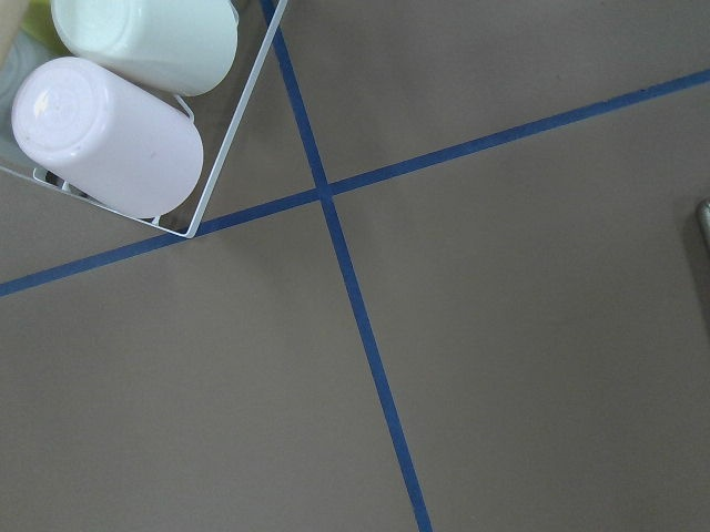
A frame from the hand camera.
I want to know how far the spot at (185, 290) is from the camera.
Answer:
~41.1 cm
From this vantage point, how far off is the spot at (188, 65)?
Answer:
~30.6 cm
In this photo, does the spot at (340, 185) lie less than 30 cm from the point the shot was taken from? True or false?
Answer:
false
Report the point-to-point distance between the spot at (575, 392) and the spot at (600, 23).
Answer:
~29.5 cm
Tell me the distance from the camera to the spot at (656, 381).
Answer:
~39.6 cm
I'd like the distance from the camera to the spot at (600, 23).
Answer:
~41.3 cm
